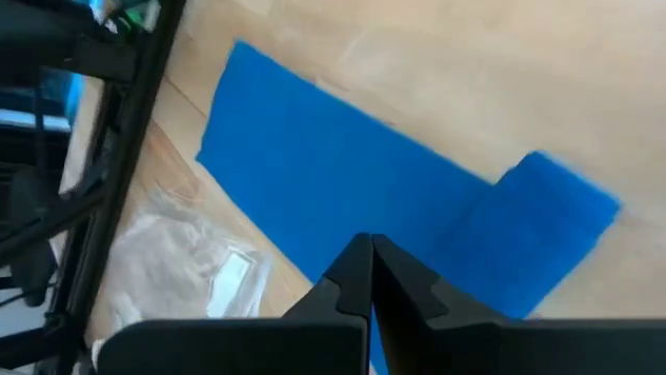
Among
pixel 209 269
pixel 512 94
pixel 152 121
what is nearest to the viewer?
pixel 512 94

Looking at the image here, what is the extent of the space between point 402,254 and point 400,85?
108 mm

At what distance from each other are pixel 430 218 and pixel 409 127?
45 mm

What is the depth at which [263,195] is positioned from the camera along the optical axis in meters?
0.23

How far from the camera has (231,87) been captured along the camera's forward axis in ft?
0.84

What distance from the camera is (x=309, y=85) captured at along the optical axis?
0.681 ft

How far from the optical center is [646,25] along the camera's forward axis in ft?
0.37

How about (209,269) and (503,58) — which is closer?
(503,58)

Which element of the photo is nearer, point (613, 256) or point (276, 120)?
point (613, 256)

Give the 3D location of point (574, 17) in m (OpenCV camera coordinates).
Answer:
(0.091, -0.064, 0.126)

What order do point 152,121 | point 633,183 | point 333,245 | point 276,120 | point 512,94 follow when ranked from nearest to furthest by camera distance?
point 633,183
point 512,94
point 333,245
point 276,120
point 152,121

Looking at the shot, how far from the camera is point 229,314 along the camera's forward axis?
0.812 feet

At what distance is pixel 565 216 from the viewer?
0.12 metres

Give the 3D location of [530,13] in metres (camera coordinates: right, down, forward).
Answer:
(0.080, -0.070, 0.135)

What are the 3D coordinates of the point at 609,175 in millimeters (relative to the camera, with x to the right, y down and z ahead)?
(99, -4, 119)

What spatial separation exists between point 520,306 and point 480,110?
0.269 ft

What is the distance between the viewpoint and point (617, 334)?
1.36 inches

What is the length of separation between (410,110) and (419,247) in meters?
0.07

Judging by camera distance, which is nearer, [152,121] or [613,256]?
[613,256]

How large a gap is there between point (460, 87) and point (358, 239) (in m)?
0.09

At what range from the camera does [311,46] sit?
0.680ft

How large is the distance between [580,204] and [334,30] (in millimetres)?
153

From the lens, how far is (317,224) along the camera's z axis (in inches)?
7.96
